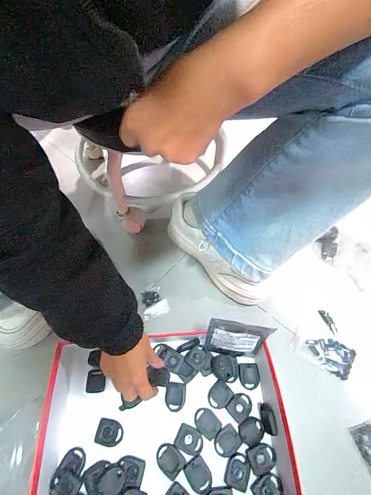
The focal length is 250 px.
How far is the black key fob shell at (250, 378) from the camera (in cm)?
40.3
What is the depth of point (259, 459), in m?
0.352
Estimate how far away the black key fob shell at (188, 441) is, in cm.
36.0
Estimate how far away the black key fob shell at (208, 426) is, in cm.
37.1
